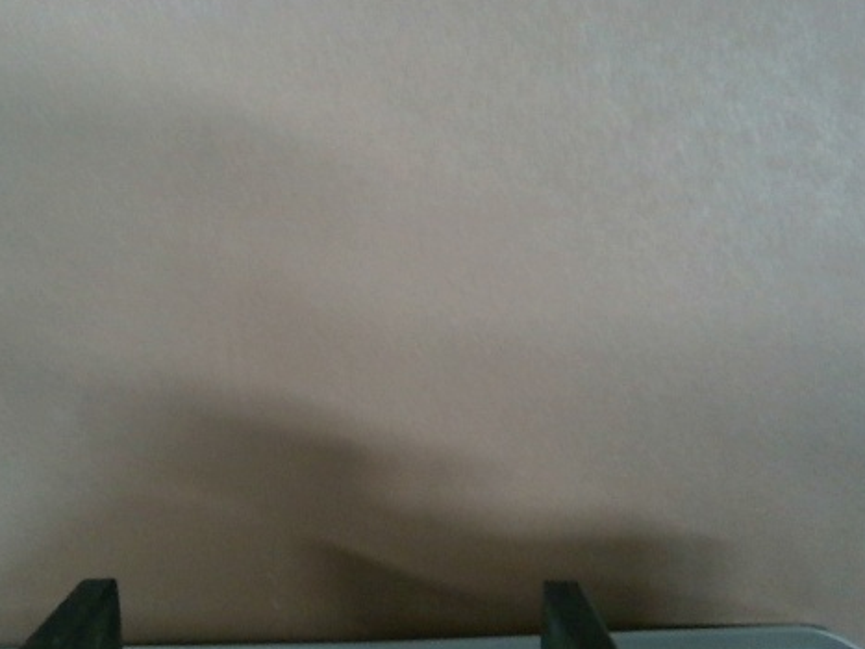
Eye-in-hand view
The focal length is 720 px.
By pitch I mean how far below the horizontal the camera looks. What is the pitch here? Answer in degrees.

Approx. 75°.

